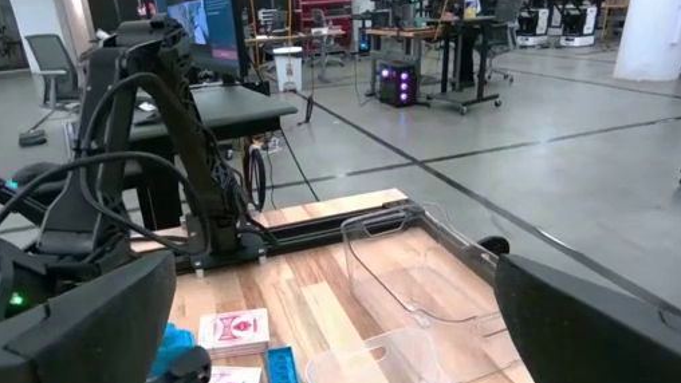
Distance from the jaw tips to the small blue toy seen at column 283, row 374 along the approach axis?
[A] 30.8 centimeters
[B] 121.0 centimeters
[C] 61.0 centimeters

A

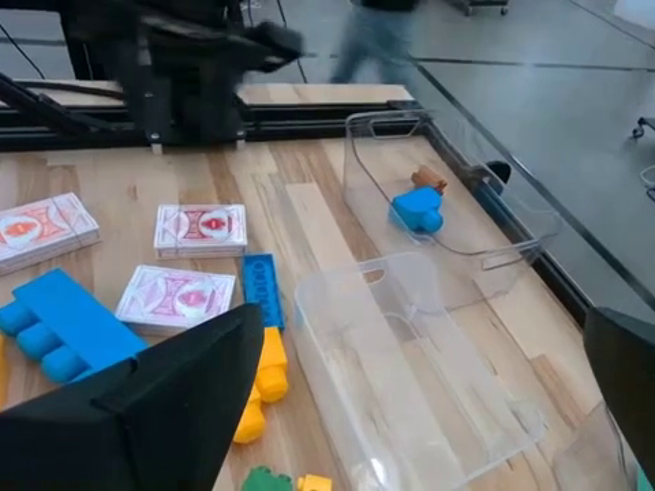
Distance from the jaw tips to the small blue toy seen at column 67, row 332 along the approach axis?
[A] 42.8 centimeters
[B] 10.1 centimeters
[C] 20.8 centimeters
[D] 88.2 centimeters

C

